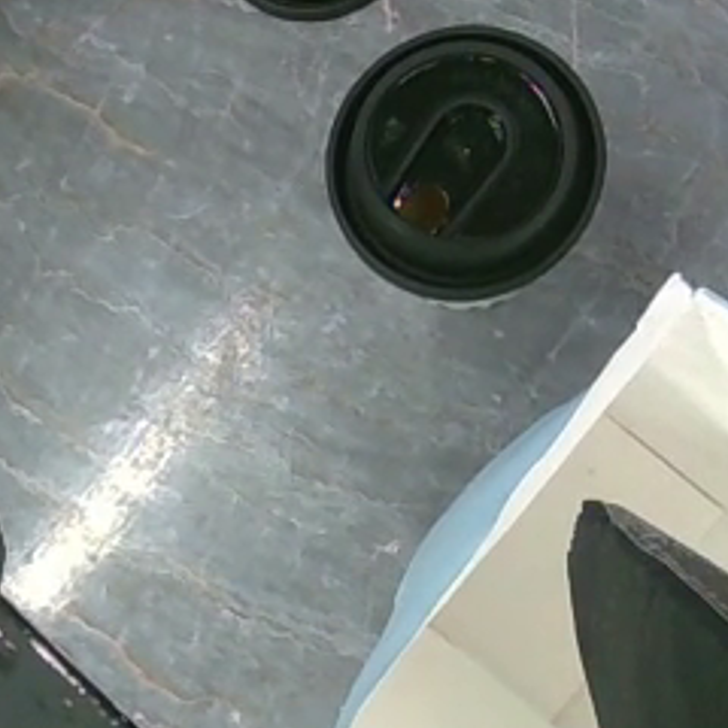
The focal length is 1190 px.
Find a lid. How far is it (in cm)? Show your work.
Location: (468, 147)
Opposite edges: (367, 260), (562, 65)
Size in pixels = √((562 - 367)² + (260 - 65)²) = 276 px
True size ≈ 8.7 cm
Distance from the camera = focal length × true size / size in pixels = 1190 × 8.7 / 276 = 37.5 cm
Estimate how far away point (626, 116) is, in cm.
48.7
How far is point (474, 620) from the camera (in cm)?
45.4
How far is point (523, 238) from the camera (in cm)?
36.5
